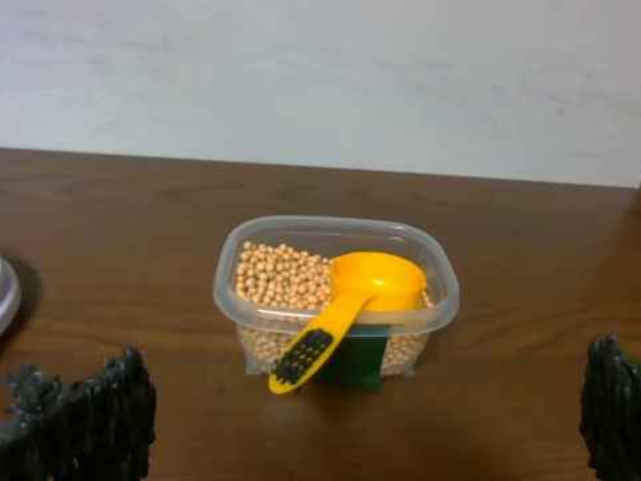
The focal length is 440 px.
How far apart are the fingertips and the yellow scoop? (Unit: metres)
Approx. 0.161 m.
